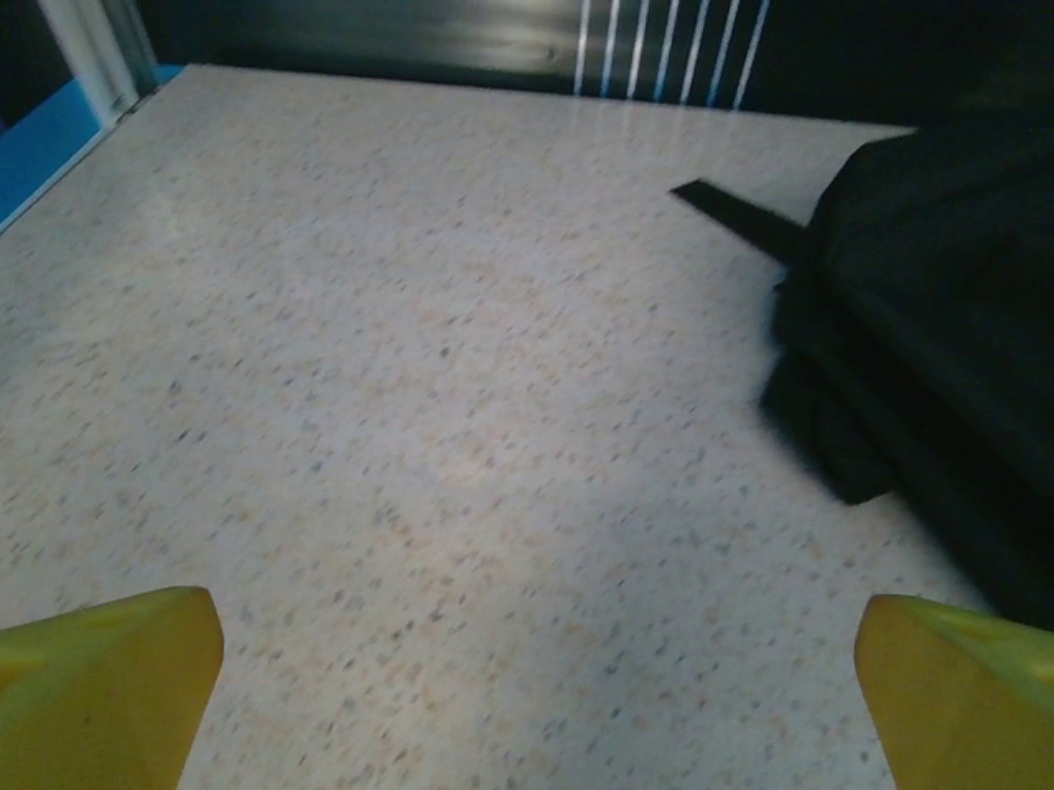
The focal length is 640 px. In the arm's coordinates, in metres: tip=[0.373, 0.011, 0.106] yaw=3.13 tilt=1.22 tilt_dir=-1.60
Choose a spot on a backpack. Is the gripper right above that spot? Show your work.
Backpack: pixel (939, 329)
Spot straight below the gripper: (513, 780)
Gap right in the picture ~ 0.130 m
Gap up in the picture ~ 0.116 m
Picture right, in the arm's axes = (cos(yaw), sin(yaw)) = (cos(3.13), sin(3.13)) = (-1.000, 0.012)
Picture up, in the arm's axes = (-sin(yaw), cos(yaw)) = (-0.012, -1.000)
Move = gap right * picture right + gap up * picture up = 0.130 * (-1.000, 0.012) + 0.116 * (-0.012, -1.000) = (-0.131, -0.114) m
Target = tip + move = (0.373, 0.011) + (-0.131, -0.114) = (0.242, -0.103) m
Distance to move = sqrt((-0.131)**2 + (-0.114)**2) = 0.174 m
Lined up (within 0.02 m)? 0.174 >= 0.02, so no
